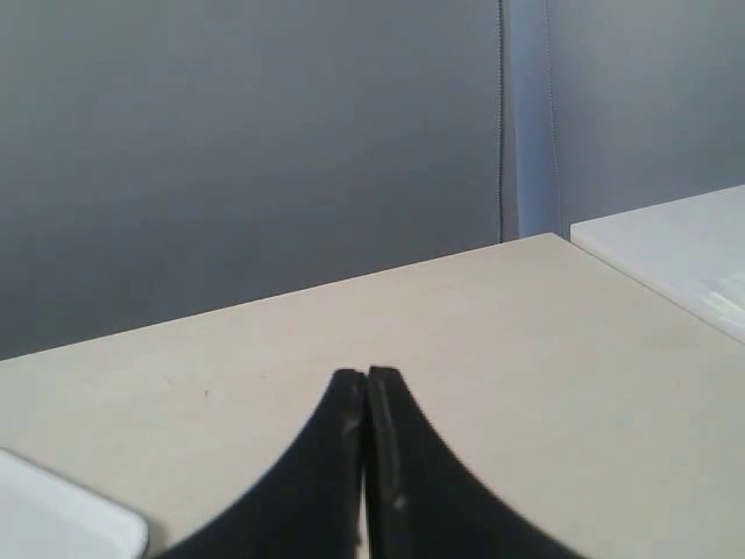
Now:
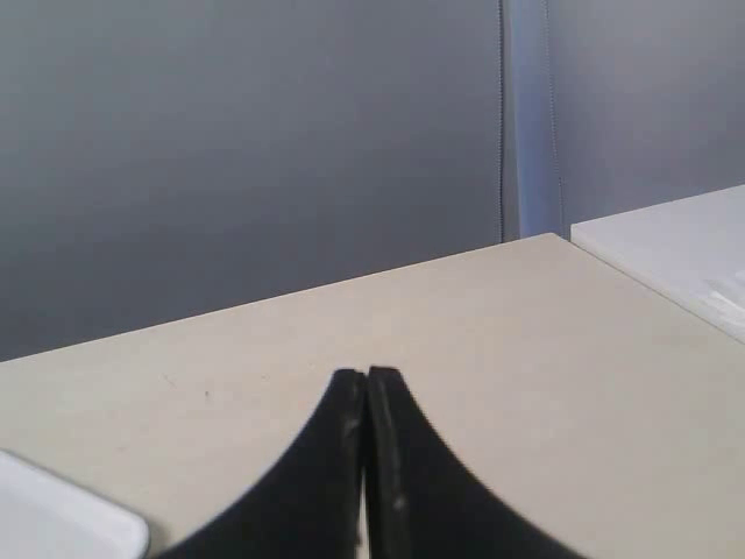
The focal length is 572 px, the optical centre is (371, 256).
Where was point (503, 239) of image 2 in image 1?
[502, 238]
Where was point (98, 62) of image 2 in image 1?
[97, 59]
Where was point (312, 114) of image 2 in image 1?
[312, 113]
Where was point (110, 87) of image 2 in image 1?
[108, 85]
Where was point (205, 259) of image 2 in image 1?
[204, 257]
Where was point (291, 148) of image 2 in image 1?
[290, 147]
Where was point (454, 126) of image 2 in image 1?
[454, 125]
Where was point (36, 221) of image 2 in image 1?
[35, 219]
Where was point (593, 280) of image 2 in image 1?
[592, 280]
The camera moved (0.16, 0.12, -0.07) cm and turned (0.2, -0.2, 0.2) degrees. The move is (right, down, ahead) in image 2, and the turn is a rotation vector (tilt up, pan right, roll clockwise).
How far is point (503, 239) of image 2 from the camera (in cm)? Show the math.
In image 1: (502, 238)
Lens distortion: small
Corrected for the turn = (502, 238) rotated by (-0.2, 0.2, -0.2) degrees = (504, 240)
Shift in x = 504 − 503 = 1 px, too small to triangulate
Estimated depth ≈ 106.7 cm
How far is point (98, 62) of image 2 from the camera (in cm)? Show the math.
In image 1: (97, 59)
Lens distortion: small
Corrected for the turn = (97, 59) rotated by (-0.2, 0.2, -0.2) degrees = (99, 63)
Shift in x = 99 − 98 = 1 px, too small to triangulate
Estimated depth ≈ 77.4 cm
